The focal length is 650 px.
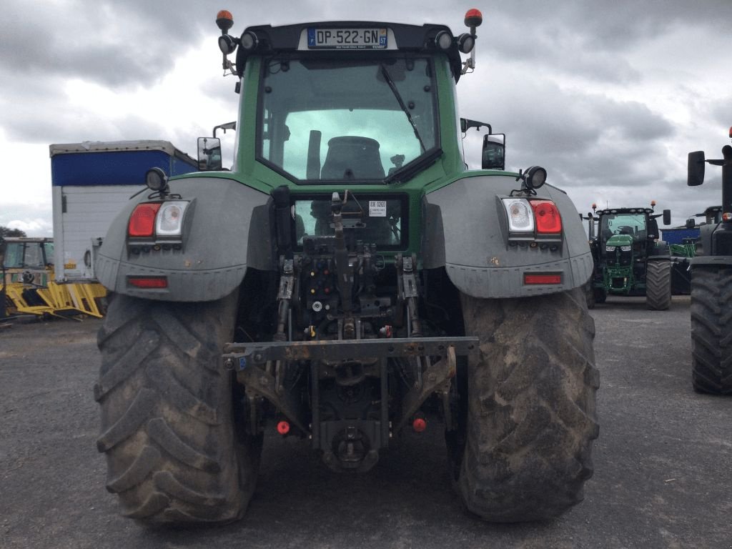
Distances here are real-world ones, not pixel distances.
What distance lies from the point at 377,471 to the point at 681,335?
335 inches

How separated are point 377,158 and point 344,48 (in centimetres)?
67

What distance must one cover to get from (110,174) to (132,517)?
11605 millimetres

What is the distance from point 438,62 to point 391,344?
2.05 meters

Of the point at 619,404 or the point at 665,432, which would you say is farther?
the point at 619,404

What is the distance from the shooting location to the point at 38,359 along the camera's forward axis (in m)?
9.55

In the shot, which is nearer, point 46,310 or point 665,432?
point 665,432

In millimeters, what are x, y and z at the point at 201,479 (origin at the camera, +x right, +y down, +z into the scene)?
(-697, 870, 2748)

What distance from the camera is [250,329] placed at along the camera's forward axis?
11.2 feet

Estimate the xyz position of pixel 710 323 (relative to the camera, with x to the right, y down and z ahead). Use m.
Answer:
(3.11, 0.44, 5.85)

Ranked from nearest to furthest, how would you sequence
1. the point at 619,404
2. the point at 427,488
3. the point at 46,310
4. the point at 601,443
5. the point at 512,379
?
the point at 512,379, the point at 427,488, the point at 601,443, the point at 619,404, the point at 46,310

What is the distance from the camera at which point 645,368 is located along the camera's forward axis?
7711 mm

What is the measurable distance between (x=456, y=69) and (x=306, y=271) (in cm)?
173

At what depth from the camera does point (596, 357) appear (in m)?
8.61

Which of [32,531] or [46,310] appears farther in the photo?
[46,310]

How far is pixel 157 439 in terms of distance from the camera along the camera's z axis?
2.69 meters

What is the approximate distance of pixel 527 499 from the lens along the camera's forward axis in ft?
9.25

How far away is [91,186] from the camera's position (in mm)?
13250

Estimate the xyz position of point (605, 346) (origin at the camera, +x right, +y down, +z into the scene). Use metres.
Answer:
(3.56, 1.07, 9.59)

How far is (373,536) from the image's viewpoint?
301 centimetres

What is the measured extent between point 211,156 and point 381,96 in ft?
4.74

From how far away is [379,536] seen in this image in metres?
3.01

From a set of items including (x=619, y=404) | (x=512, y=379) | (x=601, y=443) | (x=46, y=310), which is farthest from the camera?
(x=46, y=310)
